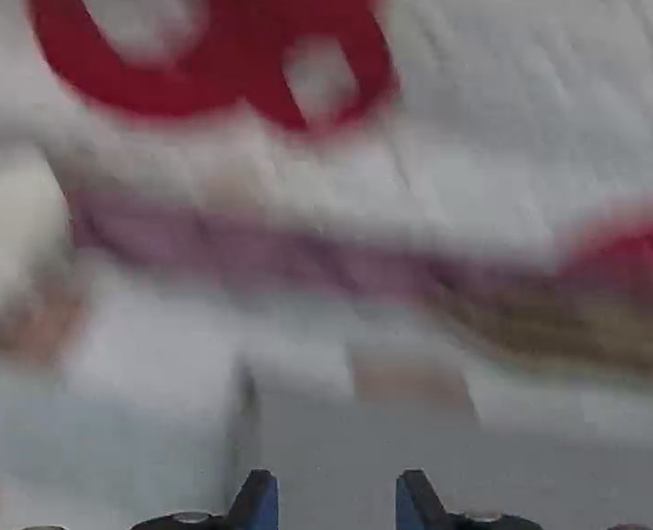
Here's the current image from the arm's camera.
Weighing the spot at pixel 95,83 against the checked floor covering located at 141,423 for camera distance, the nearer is the checked floor covering located at 141,423.
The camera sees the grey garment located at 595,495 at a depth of 0.32 m.
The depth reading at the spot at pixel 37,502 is 0.25 m.
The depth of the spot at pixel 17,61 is 0.34 m.
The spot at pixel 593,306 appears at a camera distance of 0.38 m.
